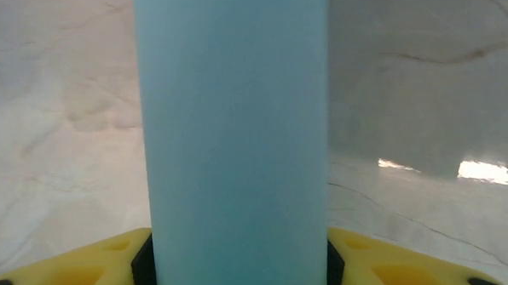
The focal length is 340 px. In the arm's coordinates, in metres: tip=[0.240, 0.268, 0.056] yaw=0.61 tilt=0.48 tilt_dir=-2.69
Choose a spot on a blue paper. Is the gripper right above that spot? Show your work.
Blue paper: at (231, 126)
Where the gripper would land: (236, 243)
Error right in the picture ≈ 0.004 m
Error up in the picture ≈ 0.040 m
Picture right, in the arm's axes = (cos(yaw), sin(yaw)) = (cos(0.61), sin(0.61)) = (0.820, 0.573)
Picture up, in the arm's axes = (-sin(yaw), cos(yaw)) = (-0.573, 0.820)
Move = error right * picture right + error up * picture up = 0.004 * (0.820, 0.573) + 0.040 * (-0.573, 0.820) = (-0.020, 0.035) m
Goal = tip + move = (0.240, 0.268) + (-0.020, 0.035) = (0.220, 0.303) m
Distance to move = sqrt((-0.020)^2 + 0.035^2) = 0.040 m
Lined up (within 0.02 m)? 0.040 >= 0.02, so no
